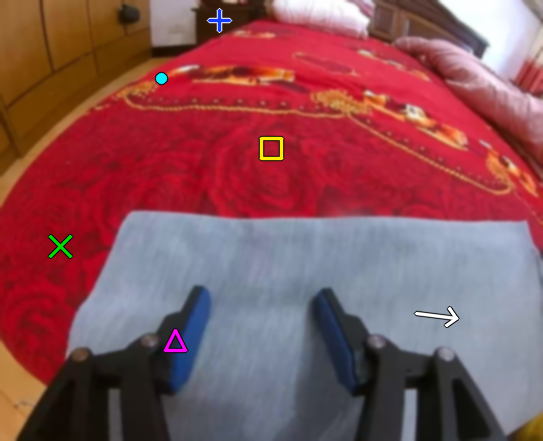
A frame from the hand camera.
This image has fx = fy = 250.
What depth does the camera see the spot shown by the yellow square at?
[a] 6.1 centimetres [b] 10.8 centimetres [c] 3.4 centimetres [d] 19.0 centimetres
[d] 19.0 centimetres

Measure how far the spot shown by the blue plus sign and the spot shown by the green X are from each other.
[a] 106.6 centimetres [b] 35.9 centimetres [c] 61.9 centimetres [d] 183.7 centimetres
[d] 183.7 centimetres

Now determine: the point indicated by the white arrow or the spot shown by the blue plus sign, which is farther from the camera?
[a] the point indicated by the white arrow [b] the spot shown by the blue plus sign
[b] the spot shown by the blue plus sign

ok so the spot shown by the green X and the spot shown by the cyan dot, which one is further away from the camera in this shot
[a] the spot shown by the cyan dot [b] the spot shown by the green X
[a] the spot shown by the cyan dot

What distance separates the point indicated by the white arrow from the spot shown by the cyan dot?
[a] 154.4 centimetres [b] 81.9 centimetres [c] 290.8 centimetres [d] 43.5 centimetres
[d] 43.5 centimetres

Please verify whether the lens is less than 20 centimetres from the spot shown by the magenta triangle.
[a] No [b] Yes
[b] Yes

